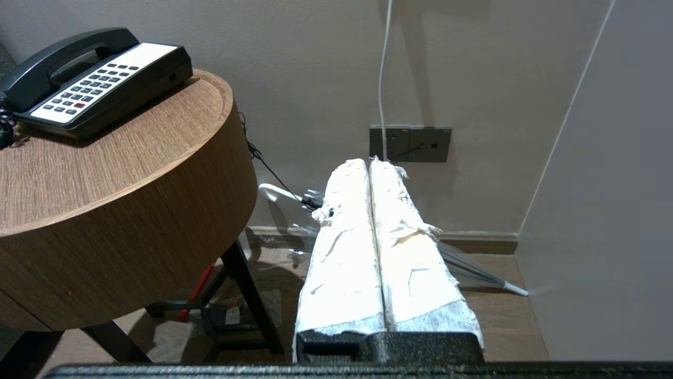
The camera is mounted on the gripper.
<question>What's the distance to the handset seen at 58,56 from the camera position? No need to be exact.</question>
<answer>45 cm</answer>
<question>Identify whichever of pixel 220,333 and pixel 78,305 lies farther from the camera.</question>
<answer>pixel 220,333</answer>
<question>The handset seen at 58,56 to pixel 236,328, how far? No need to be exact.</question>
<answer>63 cm</answer>
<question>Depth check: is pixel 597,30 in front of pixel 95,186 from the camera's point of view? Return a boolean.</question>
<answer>false</answer>
